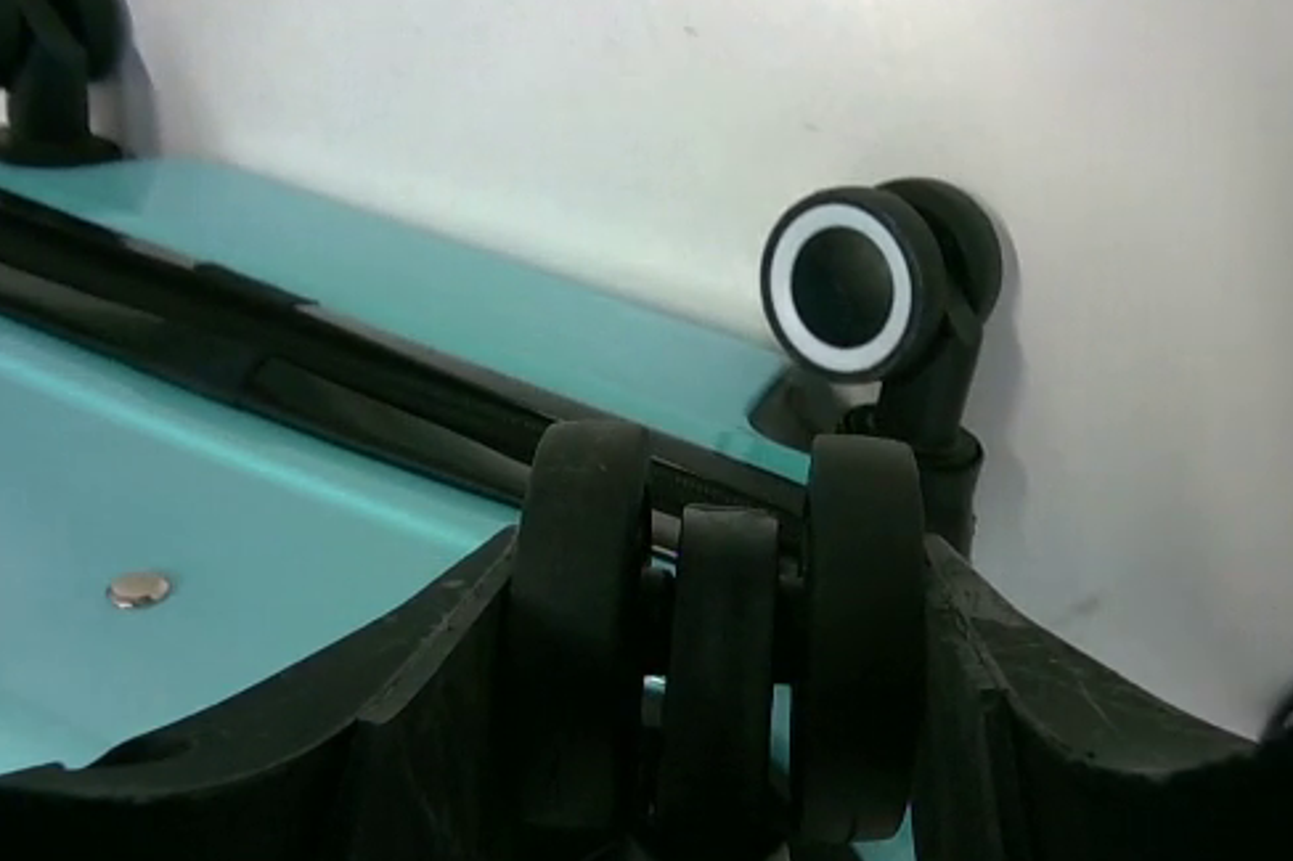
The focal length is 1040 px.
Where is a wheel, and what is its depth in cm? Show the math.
Location: (862, 594)
Edges: (848, 840), (875, 438)
Size in pixels = sqrt((875 - 848)^2 + (840 - 438)^2) = 403 px
Physical size ≈ 4.9 cm
Distance = focal length * physical size / size in pixels = 1040 * 4.9 / 403 = 12.6 cm
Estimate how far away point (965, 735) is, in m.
0.096
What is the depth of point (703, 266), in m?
0.346
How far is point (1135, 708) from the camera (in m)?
0.083
